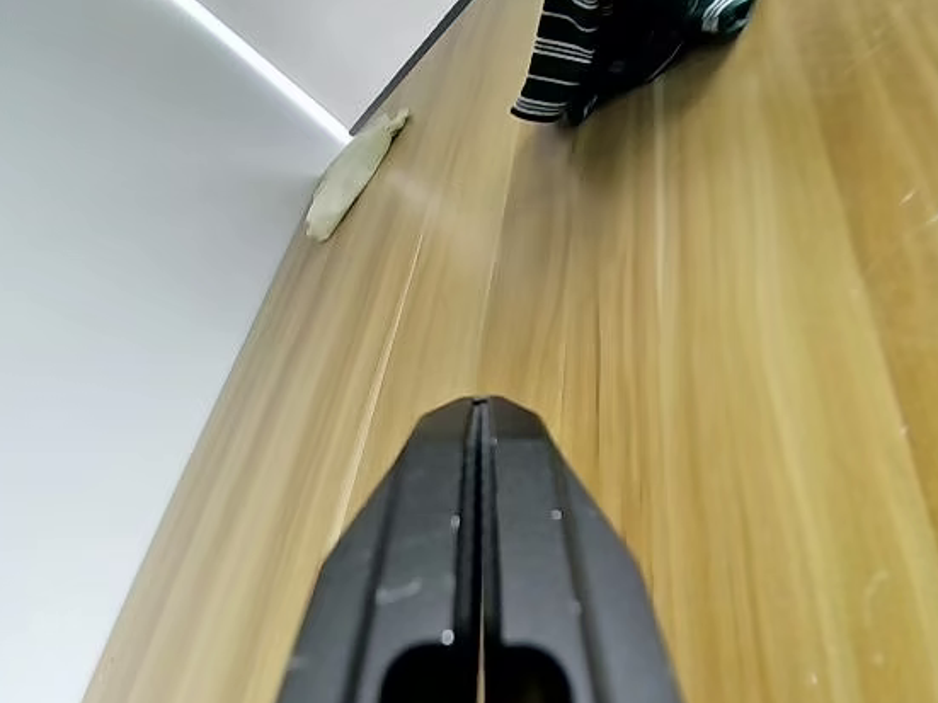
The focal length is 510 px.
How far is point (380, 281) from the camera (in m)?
0.528
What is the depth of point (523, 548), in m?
0.060
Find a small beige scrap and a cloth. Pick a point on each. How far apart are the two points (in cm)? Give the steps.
Small beige scrap: at (336, 205), depth ~ 80.8 cm
Cloth: at (601, 36), depth ~ 32.0 cm
Gap across the image ~ 29.6 cm
Depth gap = 80.8 - 32.0 = 48.8 cm
Straight-line distance = sqrt(gap across the image**2 + depth gap**2) = sqrt(29.6**2 + 48.8**2) = 57.1 cm
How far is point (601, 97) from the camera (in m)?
0.357
